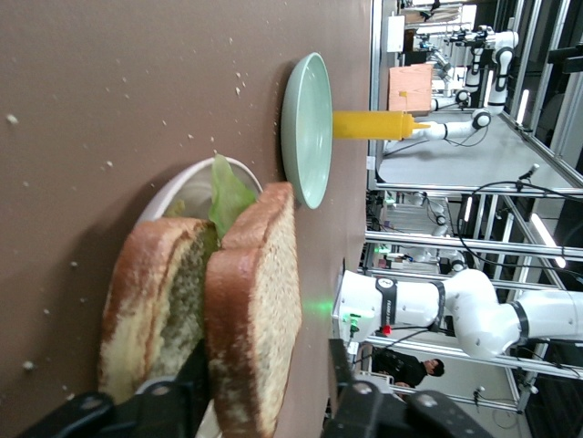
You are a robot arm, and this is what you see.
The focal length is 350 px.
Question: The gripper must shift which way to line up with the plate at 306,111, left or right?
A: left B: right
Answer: B: right

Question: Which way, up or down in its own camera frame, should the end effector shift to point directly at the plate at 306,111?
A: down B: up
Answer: B: up

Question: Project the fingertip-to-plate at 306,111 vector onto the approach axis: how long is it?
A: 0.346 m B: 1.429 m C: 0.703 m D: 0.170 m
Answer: A: 0.346 m

